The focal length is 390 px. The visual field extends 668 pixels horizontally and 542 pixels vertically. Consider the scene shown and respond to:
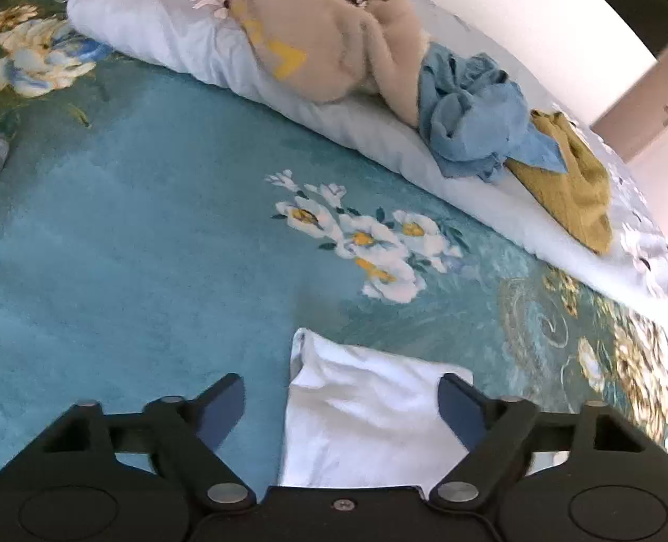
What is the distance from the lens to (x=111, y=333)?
240mm

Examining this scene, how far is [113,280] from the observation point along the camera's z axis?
260 millimetres

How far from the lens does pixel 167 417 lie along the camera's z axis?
86 mm

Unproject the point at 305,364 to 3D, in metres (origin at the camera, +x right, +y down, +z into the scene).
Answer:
(-0.020, 0.065, 0.269)

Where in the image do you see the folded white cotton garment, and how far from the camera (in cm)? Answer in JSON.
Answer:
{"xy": [361, 421], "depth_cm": 26.0}

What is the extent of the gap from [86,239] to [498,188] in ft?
1.619

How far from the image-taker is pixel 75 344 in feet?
0.728

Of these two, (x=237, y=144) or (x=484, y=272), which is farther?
(x=484, y=272)

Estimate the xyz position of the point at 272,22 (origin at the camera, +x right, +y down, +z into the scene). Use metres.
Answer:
(-0.069, -0.273, 0.366)

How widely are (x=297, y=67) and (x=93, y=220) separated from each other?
0.265m

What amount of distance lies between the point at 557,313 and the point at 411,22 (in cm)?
44.2

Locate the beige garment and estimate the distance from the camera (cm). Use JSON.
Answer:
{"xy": [330, 48], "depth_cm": 38.3}

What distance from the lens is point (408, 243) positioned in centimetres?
43.2

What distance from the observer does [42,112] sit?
30.0cm

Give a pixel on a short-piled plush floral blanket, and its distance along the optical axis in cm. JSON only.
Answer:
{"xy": [129, 248], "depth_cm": 28.1}

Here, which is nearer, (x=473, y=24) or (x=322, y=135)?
(x=322, y=135)

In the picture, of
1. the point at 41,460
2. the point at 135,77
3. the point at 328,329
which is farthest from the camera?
the point at 135,77

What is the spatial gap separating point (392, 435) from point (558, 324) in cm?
35.7

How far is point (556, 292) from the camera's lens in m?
0.529

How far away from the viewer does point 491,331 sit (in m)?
0.414
